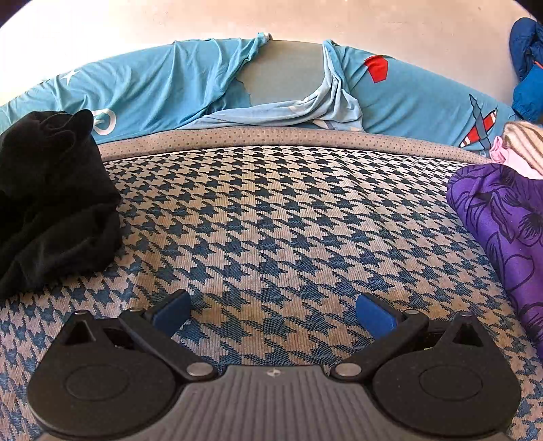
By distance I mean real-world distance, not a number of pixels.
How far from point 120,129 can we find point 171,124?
0.296ft

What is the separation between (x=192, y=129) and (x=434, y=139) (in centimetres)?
43.2

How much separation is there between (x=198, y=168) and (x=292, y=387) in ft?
0.867

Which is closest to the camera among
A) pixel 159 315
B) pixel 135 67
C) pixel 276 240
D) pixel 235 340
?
pixel 159 315

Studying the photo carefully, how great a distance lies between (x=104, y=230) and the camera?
0.161m

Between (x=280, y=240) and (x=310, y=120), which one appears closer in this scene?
(x=280, y=240)

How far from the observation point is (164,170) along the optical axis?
26.9 centimetres

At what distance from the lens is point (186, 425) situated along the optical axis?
36mm

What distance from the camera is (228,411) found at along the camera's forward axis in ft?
0.135

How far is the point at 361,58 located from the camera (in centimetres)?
32.8

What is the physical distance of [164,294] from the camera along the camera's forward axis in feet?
0.497

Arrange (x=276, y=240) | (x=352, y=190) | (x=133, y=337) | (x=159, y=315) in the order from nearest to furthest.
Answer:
(x=133, y=337) → (x=159, y=315) → (x=276, y=240) → (x=352, y=190)

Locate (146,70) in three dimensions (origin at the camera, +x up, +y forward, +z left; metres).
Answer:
(0.255, 0.292, 0.195)

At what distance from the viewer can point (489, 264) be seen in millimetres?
172

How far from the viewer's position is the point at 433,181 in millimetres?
281

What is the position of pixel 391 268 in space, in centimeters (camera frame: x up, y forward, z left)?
(-2.4, 17.1, -8.7)

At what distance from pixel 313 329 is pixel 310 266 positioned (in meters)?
0.049

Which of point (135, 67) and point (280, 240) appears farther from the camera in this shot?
point (135, 67)

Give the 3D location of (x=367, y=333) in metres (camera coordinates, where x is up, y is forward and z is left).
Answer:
(-0.057, 0.132, -0.054)

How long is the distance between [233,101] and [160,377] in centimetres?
36.9

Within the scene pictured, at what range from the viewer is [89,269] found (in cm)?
15.0

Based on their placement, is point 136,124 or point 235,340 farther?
point 136,124

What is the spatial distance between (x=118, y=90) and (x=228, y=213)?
0.303 m
